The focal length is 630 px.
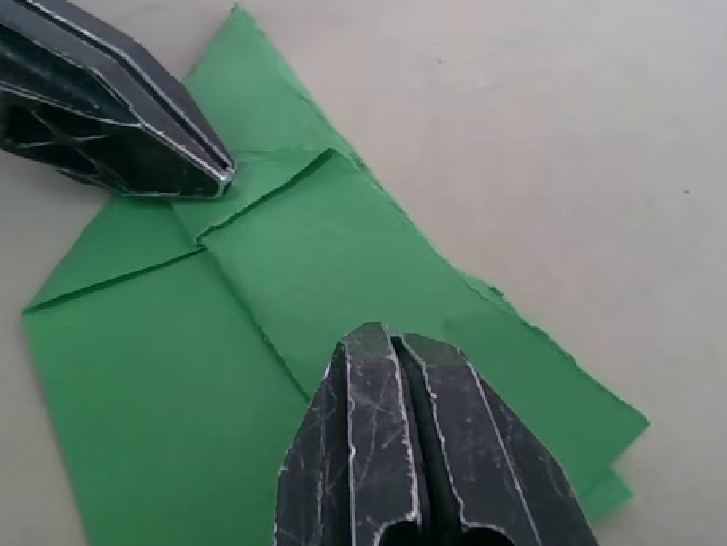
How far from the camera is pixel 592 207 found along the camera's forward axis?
5.09 inches

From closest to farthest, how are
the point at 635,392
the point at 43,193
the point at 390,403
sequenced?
the point at 390,403
the point at 635,392
the point at 43,193

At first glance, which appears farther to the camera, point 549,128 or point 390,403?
point 549,128

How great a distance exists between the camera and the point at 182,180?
0.12m

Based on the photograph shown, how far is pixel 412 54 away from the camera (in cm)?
15.9

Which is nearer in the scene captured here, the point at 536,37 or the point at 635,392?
the point at 635,392

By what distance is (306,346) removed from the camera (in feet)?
0.36

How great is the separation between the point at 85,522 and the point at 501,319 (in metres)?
0.08

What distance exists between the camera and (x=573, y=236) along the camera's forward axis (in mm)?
124

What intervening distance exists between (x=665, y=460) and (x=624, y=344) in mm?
21

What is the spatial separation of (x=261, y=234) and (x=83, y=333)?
0.04 metres

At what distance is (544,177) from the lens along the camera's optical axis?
0.13m

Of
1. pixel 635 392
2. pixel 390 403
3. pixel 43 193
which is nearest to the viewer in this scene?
pixel 390 403

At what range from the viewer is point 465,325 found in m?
0.11

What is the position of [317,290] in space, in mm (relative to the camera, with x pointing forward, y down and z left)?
(117, 3, 9)

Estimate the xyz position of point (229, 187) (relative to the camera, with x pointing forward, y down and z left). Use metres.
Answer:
(0.130, -0.018, 0.028)

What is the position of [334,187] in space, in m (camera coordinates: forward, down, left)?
(0.132, -0.018, 0.006)

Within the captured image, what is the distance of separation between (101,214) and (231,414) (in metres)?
0.06

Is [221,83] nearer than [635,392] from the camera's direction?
No

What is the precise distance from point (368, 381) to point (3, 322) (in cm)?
8.2

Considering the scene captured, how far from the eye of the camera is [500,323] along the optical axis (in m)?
0.11

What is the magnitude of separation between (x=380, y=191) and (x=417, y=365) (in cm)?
6.1

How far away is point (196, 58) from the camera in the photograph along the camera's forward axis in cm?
15.8
